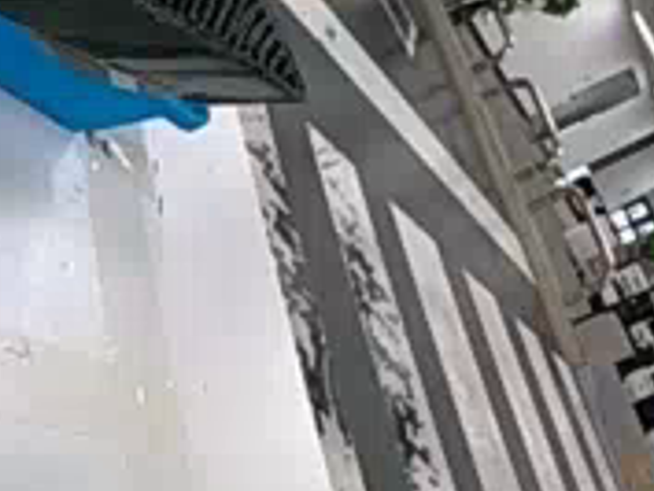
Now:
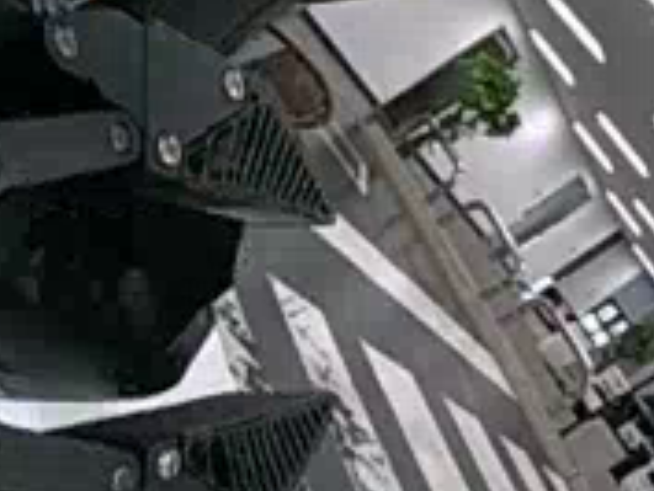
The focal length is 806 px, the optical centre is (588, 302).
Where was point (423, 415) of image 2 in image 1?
[441, 284]
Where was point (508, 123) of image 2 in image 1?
[565, 2]
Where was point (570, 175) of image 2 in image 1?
[622, 65]
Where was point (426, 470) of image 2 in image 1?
[437, 337]
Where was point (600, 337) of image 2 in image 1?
[627, 234]
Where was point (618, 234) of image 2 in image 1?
out of view
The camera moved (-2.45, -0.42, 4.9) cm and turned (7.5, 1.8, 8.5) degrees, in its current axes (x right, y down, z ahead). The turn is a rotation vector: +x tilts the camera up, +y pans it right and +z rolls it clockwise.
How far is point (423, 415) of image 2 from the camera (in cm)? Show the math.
In image 1: (441, 284)
Lens distortion: small
With the camera's turn undone = (441, 284) rotated by (-7.5, -1.8, -8.5) degrees = (420, 414)
Parallax in x = 420 - 423 = -3 px, too small to triangulate
Estimated depth ≈ 413.7 cm
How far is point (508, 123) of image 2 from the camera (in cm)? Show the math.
In image 1: (565, 2)
Lens distortion: small
With the camera's turn undone = (565, 2) rotated by (-7.5, -1.8, -8.5) degrees = (506, 124)
Parallax in x = 506 - 508 = -2 px, too small to triangulate
Estimated depth ≈ 811.4 cm
